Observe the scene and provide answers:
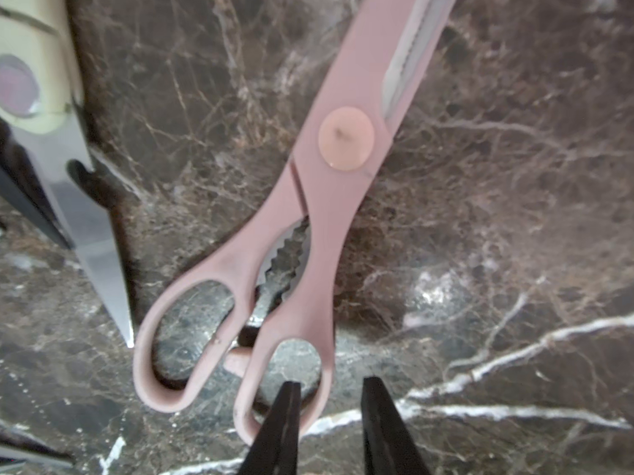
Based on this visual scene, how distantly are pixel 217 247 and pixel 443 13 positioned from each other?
9.9 centimetres

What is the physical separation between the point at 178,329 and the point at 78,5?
0.346ft

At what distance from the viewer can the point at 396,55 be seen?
8.1cm

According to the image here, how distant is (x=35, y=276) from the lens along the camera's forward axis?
115 millimetres

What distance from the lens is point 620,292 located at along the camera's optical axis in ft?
0.320

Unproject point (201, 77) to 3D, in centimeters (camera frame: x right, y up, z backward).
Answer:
(-3.6, 4.6, -8.9)

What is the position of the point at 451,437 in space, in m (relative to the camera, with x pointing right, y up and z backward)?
(0.058, -0.081, -0.122)

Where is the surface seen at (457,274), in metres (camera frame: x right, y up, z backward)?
(0.050, -0.012, -0.100)

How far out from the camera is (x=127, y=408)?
0.430ft

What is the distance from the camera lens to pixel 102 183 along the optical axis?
0.102 m

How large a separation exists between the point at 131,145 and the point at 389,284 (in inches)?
3.93

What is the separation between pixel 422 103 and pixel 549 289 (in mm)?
77

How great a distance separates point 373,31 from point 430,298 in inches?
3.27

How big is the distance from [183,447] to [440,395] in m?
0.119

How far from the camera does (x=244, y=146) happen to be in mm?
94

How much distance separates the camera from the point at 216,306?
0.112 metres

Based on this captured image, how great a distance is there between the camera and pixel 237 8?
0.083 meters

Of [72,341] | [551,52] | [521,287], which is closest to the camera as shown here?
[551,52]

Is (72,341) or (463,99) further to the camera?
(72,341)

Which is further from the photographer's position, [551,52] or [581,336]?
[581,336]

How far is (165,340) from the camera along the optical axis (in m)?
0.119

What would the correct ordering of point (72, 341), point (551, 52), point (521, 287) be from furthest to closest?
point (72, 341) > point (521, 287) > point (551, 52)
